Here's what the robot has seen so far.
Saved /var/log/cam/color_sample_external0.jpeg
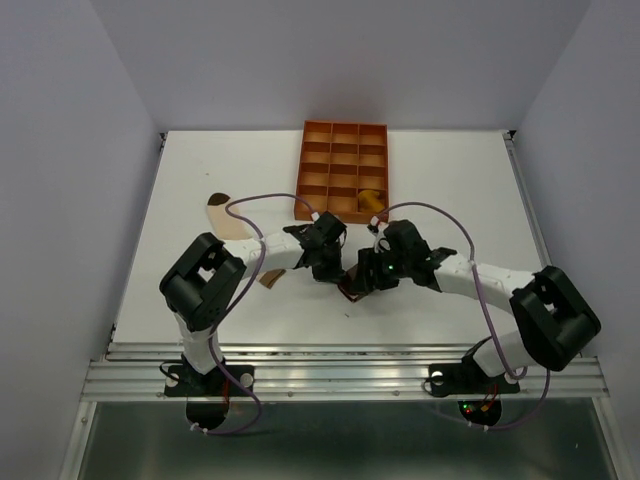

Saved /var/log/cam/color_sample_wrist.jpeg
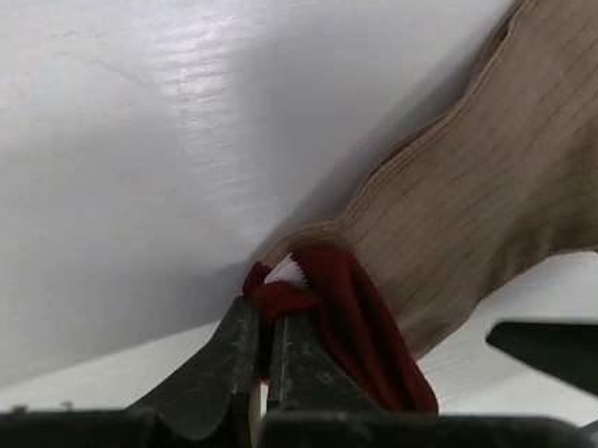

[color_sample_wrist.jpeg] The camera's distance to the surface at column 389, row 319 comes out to 144 mm.
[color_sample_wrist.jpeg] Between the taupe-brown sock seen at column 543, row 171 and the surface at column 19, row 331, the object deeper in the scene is the taupe-brown sock seen at column 543, row 171.
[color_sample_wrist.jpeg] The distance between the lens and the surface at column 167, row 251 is 131 mm.
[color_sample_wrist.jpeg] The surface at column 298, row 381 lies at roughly 88 mm from the camera.
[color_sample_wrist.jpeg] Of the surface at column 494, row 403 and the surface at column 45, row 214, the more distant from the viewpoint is the surface at column 494, row 403.
